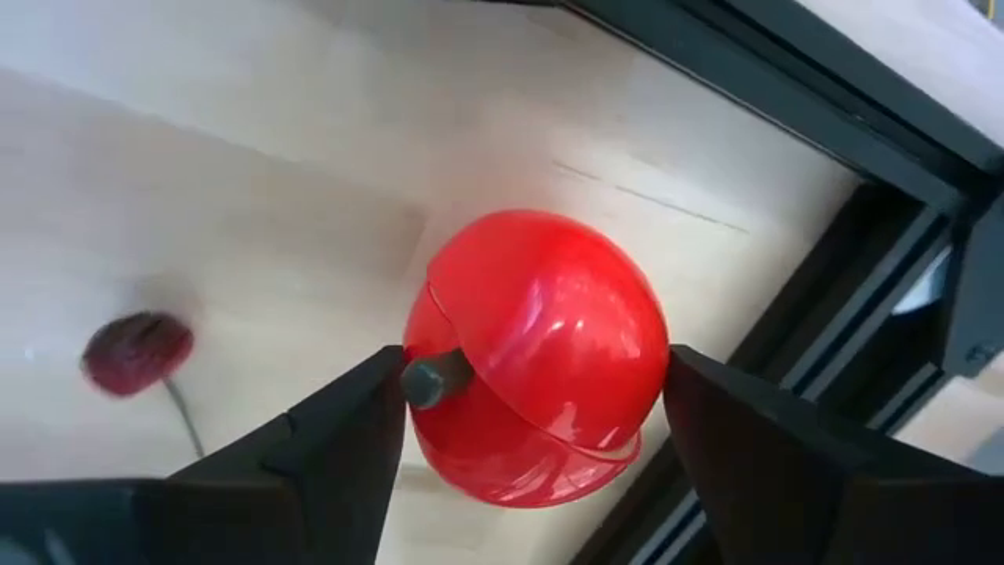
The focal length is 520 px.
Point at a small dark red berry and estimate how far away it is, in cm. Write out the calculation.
Position in the image: (140, 352)
Edge pixels: (121, 318), (153, 383)
Apparent size = √((153 - 121)² + (383 - 318)²) = 72 px
True size ≈ 1.6 cm
Distance from the camera = focal length × true size / apparent size = 520 × 1.6 / 72 = 11.6 cm
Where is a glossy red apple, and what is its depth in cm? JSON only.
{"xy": [534, 360], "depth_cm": 8.2}
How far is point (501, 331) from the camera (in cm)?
8.2
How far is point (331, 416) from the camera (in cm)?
7.1
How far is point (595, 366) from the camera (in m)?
0.083
